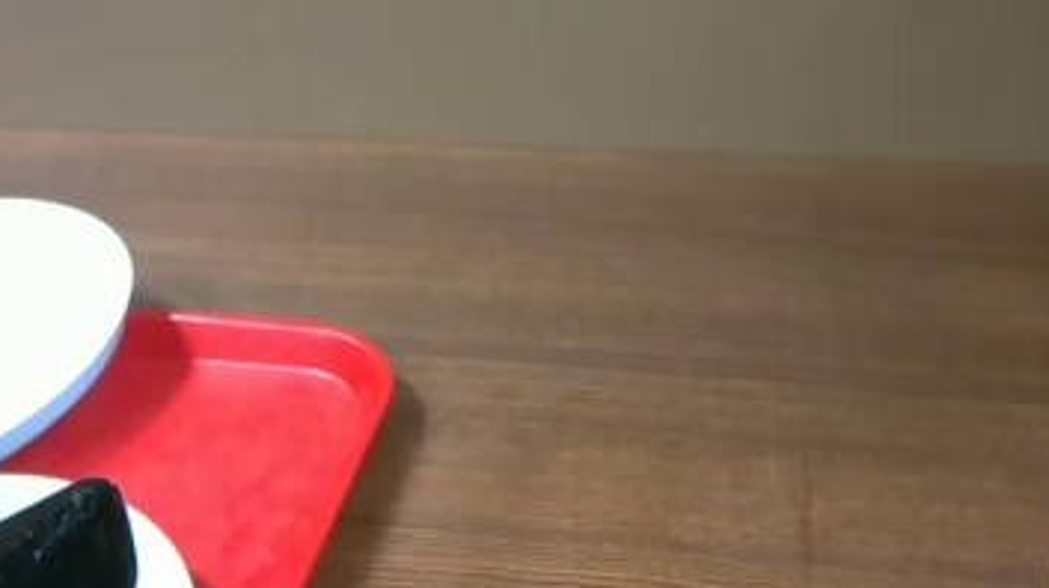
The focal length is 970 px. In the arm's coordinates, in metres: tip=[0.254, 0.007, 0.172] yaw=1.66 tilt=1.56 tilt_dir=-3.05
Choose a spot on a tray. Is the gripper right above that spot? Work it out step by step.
Tray: at (262, 432)
Going straight down, the gripper lands: below the image
Gap right in the image ≈ -0.125 m
Gap up in the image ≈ 0.222 m
Image right, in the arm's axes = (cos(yaw), sin(yaw)) = (cos(1.66), sin(1.66)) = (-0.089, 0.996)
Image up, in the arm's axes = (-sin(yaw), cos(yaw)) = (-0.996, -0.089)
Move = gap right × image right + gap up × image up = -0.125 × (-0.089, 0.996) + 0.222 × (-0.996, -0.089) = (-0.210, -0.144) m
New position = tip + move = (0.254, 0.007) + (-0.210, -0.144) = (0.044, -0.137) m
Length of the move = √((-0.210)² + (-0.144)²) = 0.255 m
Lined up (within 0.02 m)? 0.255 ≥ 0.02, so no
